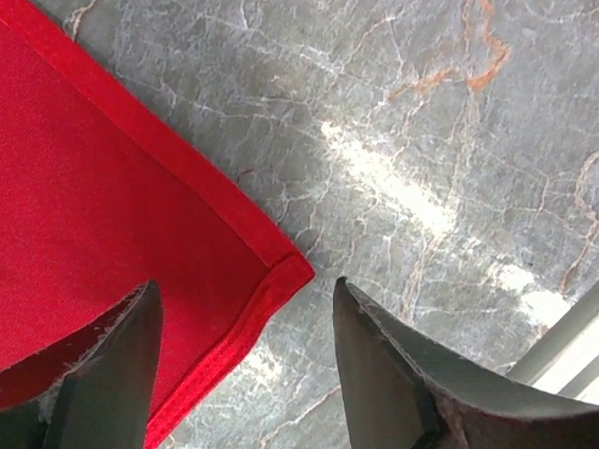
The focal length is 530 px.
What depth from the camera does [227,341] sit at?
0.528ft

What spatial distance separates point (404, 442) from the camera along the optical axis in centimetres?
8.4

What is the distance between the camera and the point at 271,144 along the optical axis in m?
0.146

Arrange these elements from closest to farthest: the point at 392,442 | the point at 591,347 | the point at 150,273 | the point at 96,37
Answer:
the point at 392,442, the point at 96,37, the point at 150,273, the point at 591,347

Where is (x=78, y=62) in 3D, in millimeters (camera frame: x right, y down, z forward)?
(-57, -41, 131)

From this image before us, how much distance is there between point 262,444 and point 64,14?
14.4 cm

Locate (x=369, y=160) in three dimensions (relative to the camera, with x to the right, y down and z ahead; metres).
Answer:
(0.019, -0.018, 0.151)

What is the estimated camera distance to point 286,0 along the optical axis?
135 millimetres

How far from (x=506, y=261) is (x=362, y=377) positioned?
3.05 inches

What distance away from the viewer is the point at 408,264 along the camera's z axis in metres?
0.163

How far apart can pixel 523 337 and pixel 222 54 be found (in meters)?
0.130

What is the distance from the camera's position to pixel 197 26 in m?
0.133

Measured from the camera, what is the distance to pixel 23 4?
125mm

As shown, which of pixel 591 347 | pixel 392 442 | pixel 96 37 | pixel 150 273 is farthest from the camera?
pixel 591 347

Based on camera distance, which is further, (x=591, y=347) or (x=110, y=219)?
(x=591, y=347)

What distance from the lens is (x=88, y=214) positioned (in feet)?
0.470

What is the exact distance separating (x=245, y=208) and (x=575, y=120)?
97 mm

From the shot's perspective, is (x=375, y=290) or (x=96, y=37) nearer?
(x=96, y=37)

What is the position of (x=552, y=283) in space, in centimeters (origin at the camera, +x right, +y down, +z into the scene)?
(7.9, 1.9, 17.3)

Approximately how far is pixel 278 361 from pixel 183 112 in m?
0.082

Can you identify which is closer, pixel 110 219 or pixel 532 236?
pixel 110 219

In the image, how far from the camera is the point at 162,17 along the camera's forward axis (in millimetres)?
131
